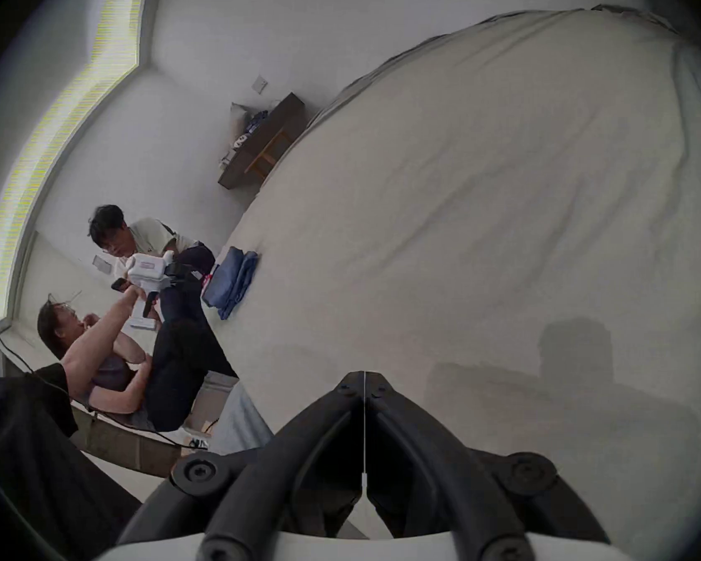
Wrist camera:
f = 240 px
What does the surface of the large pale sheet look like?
It is plain with soft wrinkles and creases.

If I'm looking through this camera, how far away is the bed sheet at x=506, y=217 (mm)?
170 millimetres

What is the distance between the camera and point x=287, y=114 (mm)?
1387 millimetres

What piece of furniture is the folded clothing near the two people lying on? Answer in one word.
Bed

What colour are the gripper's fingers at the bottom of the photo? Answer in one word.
Black

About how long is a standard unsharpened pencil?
About 19 centimetres

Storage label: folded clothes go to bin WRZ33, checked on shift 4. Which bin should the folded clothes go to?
The folded clothes should go to bin WRZ33.

